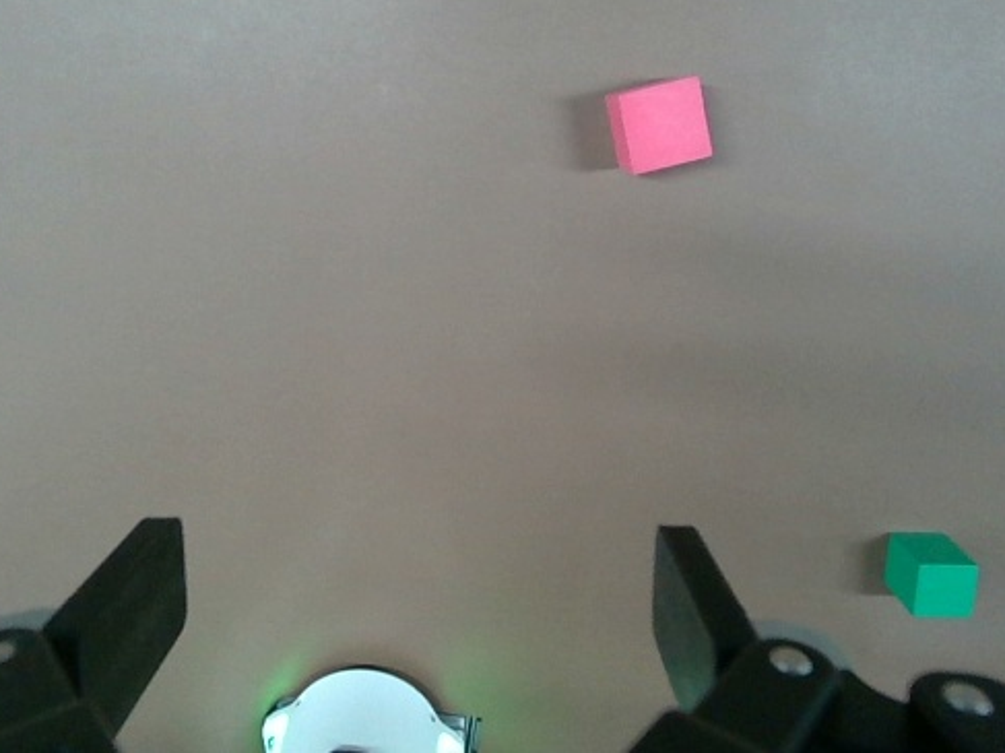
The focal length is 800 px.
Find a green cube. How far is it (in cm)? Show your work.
Pixel: (929, 572)
Opposite edges: (929, 616), (934, 534)
Apparent size = √((934 - 929)² + (616 - 534)²) = 82 px
True size ≈ 6.9 cm
Distance from the camera = focal length × true size / apparent size = 800 × 6.9 / 82 = 67.3 cm
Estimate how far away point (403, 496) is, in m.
0.70
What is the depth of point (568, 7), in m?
0.62
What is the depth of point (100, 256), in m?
0.67
